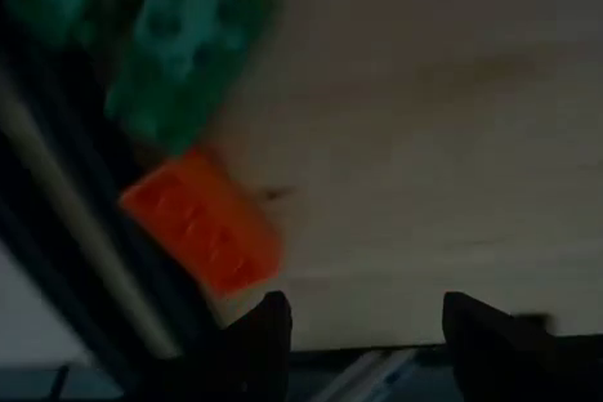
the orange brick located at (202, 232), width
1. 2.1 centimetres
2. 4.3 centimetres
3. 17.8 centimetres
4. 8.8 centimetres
2
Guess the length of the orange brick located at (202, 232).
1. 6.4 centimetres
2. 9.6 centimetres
1
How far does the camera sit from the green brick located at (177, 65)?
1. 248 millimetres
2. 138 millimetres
2
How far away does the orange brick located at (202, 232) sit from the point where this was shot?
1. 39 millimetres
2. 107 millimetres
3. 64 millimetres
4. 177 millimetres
4
